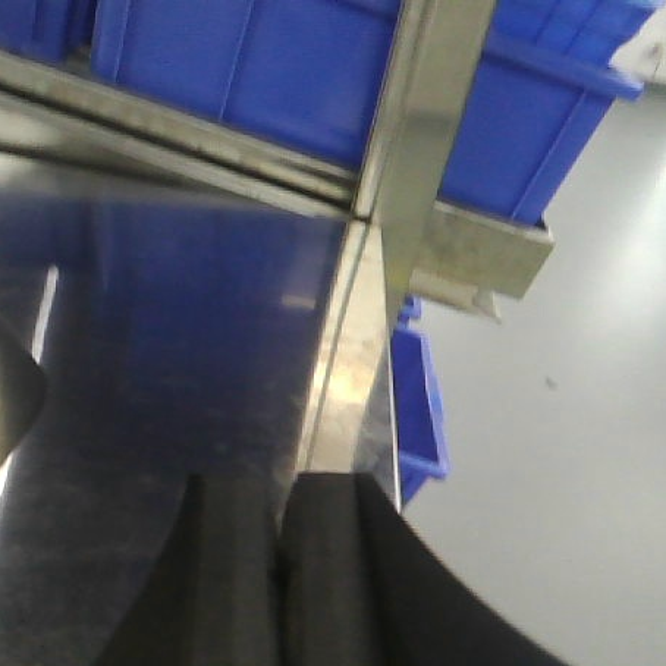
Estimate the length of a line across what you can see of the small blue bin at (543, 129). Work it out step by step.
Real size ≈ 15.2 cm
Edges: (515, 221), (566, 57)
Size in the image = √((566 - 515)² + (221 - 57)²) = 172 px
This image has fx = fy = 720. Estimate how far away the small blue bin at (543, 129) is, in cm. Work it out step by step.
Distance from the camera = focal length × real size / size in the image = 720 × 15.2 / 172 = 63.6 cm
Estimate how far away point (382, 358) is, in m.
0.455
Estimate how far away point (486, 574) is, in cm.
136.3
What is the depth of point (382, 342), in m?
0.471
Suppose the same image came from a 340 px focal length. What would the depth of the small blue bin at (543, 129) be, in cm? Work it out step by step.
Distance from the camera = focal length × real size / size in the image = 340 × 15.2 / 172 = 30.0 cm
